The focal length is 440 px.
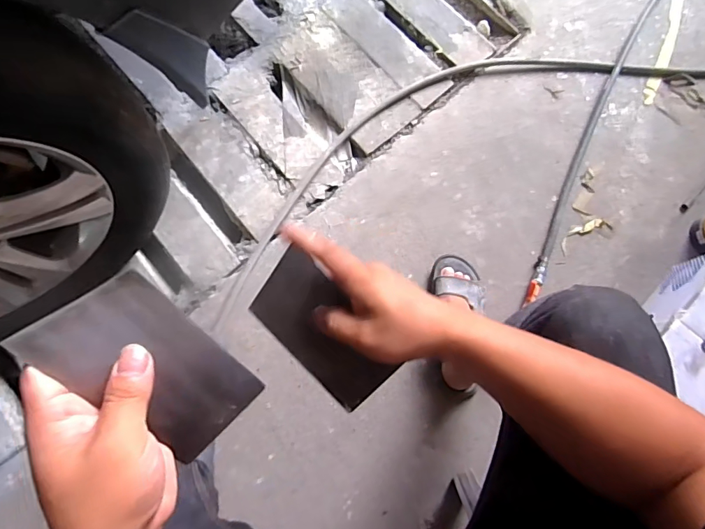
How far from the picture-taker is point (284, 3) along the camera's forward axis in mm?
1091

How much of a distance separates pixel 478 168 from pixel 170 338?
0.793 metres

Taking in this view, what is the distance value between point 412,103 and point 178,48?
0.530 m

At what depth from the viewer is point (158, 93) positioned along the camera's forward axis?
1.070m

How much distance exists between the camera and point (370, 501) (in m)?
0.834

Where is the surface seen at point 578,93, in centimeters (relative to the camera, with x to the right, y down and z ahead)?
(52.7, -39.6, 96.0)

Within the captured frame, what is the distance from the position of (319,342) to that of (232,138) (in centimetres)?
77.3

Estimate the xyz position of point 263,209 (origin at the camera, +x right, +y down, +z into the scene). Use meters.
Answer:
(-0.189, -0.120, 0.989)

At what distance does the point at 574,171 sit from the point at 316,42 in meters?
0.671

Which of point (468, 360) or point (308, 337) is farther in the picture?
point (308, 337)

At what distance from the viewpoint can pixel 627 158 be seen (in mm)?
932

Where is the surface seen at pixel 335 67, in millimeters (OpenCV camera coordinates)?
(-34, -465, 1041)

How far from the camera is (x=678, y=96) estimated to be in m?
0.951

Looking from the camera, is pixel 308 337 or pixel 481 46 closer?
pixel 308 337

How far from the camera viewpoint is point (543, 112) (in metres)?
0.930

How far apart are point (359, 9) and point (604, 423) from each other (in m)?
1.067

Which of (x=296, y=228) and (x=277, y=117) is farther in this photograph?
(x=277, y=117)

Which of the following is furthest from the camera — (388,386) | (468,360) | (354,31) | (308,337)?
(354,31)

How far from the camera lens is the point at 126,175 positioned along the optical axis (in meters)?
0.767

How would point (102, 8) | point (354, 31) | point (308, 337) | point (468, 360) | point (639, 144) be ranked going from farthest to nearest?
1. point (354, 31)
2. point (639, 144)
3. point (102, 8)
4. point (308, 337)
5. point (468, 360)

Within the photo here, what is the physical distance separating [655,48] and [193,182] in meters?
1.148

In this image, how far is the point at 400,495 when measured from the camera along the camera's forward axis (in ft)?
2.770

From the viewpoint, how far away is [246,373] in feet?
1.100
